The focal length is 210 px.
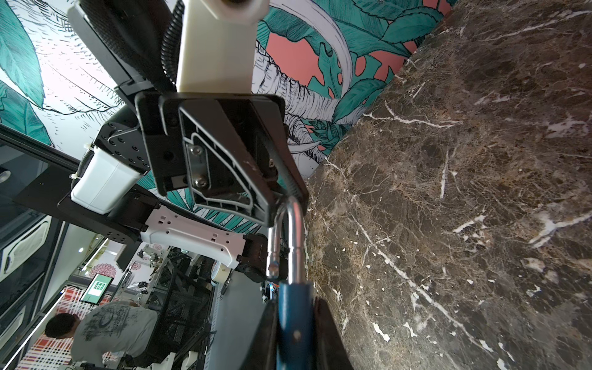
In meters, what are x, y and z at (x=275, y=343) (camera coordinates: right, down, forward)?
(-0.006, 0.046, 0.067)

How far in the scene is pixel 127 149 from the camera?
0.22 metres

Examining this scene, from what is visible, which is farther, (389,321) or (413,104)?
(413,104)

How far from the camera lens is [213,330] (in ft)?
2.44

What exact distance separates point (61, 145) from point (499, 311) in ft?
3.33

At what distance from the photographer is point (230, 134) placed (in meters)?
0.11

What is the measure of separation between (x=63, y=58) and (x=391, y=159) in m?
0.80

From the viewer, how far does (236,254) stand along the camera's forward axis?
44.4 centimetres

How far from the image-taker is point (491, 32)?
1.256ft

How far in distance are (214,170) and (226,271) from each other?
80.9 centimetres

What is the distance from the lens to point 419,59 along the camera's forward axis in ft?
1.69

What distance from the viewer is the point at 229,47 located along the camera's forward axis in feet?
0.42

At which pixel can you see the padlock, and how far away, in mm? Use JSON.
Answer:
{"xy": [294, 323], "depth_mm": 72}

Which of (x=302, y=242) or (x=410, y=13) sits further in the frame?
(x=410, y=13)

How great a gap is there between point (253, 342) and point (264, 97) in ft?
0.47

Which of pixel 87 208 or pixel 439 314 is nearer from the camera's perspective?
pixel 439 314

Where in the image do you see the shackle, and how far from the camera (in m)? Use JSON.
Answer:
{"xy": [290, 230], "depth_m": 0.087}

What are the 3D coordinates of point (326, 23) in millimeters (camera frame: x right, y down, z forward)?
(85, -407, 536)

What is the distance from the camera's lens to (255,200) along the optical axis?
0.10 meters
